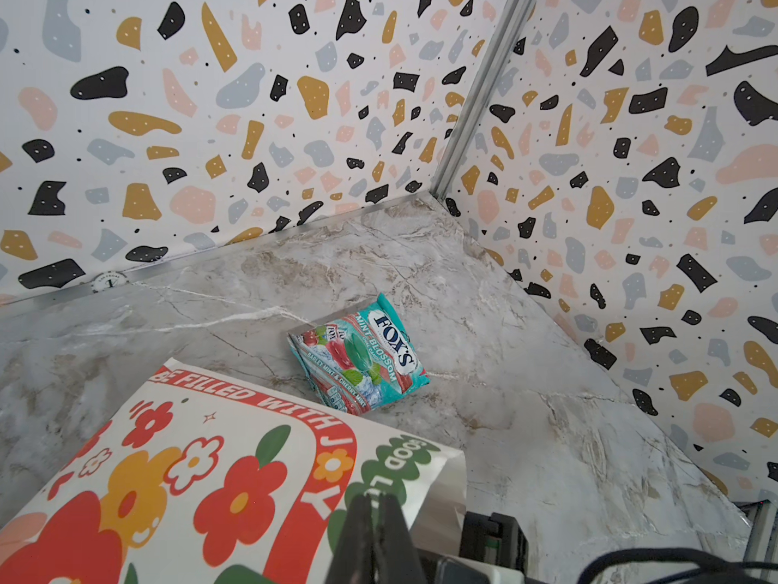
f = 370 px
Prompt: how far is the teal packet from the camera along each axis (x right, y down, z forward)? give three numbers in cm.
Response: [-3.0, 5.1, 44.7]

